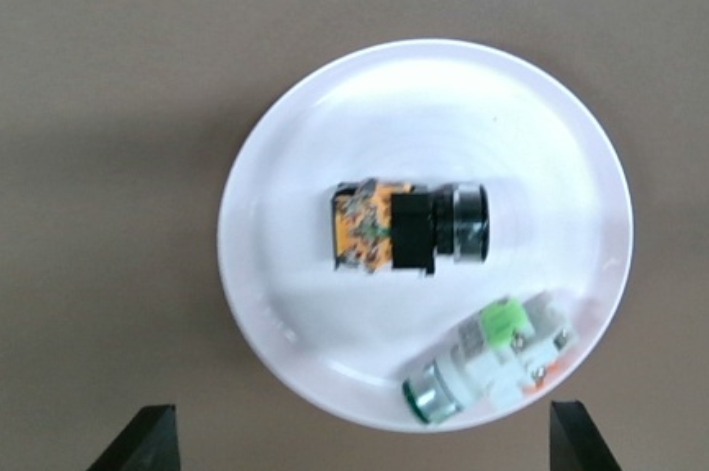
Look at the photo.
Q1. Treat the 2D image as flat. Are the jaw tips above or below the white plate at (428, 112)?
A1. below

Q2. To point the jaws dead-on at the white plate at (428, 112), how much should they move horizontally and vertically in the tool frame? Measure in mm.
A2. 23 right / 77 up

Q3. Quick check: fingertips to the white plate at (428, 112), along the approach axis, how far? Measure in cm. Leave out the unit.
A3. 13.1

